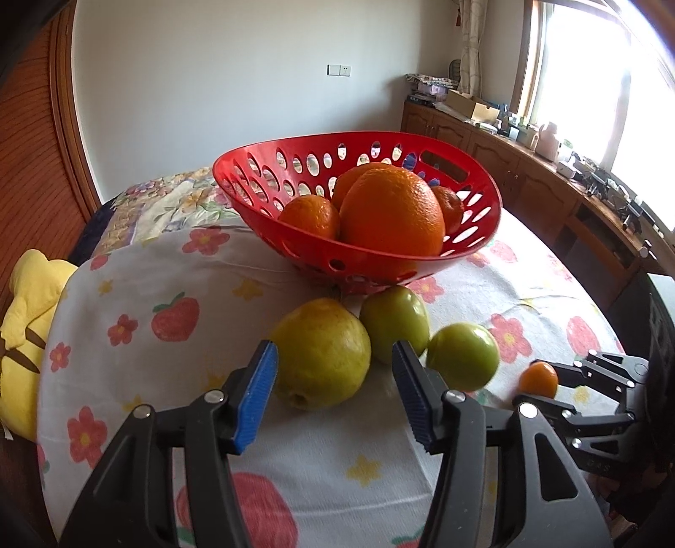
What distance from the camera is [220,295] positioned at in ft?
0.697

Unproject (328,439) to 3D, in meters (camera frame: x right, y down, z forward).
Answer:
(-0.005, 0.100, 0.141)

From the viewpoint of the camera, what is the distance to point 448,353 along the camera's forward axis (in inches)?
5.67

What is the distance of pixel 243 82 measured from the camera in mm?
1286

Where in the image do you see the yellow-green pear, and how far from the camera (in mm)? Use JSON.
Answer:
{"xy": [322, 352], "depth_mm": 126}

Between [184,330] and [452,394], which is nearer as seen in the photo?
[452,394]

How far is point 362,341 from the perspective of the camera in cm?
14.2

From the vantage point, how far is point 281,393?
128 mm

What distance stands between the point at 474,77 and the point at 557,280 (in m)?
1.910

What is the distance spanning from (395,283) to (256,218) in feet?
0.312

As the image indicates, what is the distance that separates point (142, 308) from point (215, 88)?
178.5 cm

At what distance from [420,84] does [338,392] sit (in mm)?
2125

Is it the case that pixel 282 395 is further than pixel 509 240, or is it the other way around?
pixel 509 240

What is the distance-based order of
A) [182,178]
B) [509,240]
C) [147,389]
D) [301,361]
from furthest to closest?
[182,178]
[509,240]
[147,389]
[301,361]

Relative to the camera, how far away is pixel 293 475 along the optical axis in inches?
4.78

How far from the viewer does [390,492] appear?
0.379ft

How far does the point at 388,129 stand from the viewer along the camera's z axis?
1881 mm

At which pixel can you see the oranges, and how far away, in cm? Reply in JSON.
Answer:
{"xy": [392, 210], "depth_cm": 15.5}

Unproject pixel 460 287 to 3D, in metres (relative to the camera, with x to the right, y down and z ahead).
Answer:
(0.124, 0.008, 0.239)
